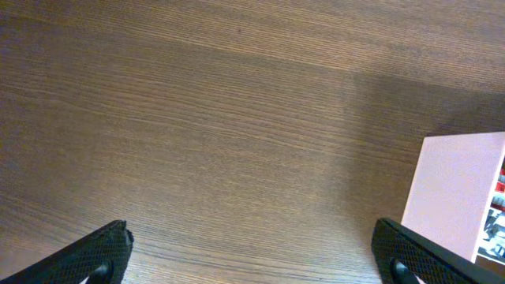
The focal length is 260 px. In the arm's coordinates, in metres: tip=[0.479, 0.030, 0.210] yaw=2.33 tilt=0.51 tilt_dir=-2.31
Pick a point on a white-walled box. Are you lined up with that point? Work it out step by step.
White-walled box: at (460, 162)
Going straight down, the gripper lands at: (260, 179)
Error right in the image ≈ 0.187 m
Error up in the image ≈ 0.024 m
Image right, in the arm's axes = (cos(yaw), sin(yaw)) = (cos(2.33), sin(2.33)) = (-0.688, 0.725)
Image up, in the arm's axes = (-sin(yaw), cos(yaw)) = (-0.725, -0.688)
Move = error right * image right + error up * image up = 0.187 * (-0.688, 0.725) + 0.024 * (-0.725, -0.688) = (-0.146, 0.119) m
New position = tip + move = (0.479, 0.030) + (-0.146, 0.119) = (0.333, 0.149) m
Distance to move = sqrt((-0.146)^2 + 0.119^2) = 0.188 m
Lined up (within 0.02 m)? 0.188 >= 0.02, so no
